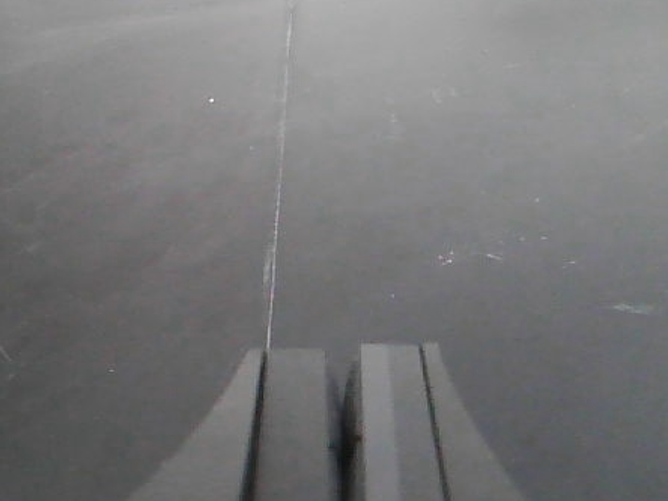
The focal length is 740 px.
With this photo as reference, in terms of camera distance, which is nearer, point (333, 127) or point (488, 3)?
point (333, 127)

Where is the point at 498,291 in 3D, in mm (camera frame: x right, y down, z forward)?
(70, 17, 314)

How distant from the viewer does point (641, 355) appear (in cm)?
27.8

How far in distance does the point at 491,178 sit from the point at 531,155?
0.030m

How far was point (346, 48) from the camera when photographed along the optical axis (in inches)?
20.93

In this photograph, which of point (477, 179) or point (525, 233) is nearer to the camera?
point (525, 233)

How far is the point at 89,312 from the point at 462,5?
0.378m

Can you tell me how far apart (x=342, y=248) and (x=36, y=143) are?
9.57 inches

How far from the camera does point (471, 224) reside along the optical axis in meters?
0.352

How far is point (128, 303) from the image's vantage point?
0.341 meters

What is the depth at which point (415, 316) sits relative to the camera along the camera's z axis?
309 millimetres

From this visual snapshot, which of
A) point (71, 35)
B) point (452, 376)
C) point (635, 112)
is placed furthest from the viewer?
point (71, 35)

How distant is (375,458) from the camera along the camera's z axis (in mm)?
88

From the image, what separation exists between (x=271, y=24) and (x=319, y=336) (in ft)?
1.167

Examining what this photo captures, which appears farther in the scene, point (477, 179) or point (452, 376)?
point (477, 179)

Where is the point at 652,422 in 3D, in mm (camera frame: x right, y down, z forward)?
(109, 58, 255)

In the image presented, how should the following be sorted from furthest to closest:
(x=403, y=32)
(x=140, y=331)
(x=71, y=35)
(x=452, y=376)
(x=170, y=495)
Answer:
(x=71, y=35) > (x=403, y=32) > (x=140, y=331) > (x=452, y=376) > (x=170, y=495)

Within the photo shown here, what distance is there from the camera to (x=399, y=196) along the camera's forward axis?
37.8 cm

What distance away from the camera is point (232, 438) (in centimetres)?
9.1

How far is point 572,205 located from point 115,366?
0.221m

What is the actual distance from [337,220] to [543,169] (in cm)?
11.1

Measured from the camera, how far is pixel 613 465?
24.5 centimetres

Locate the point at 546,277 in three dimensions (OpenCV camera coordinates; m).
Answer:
(0.092, 0.012, 0.317)
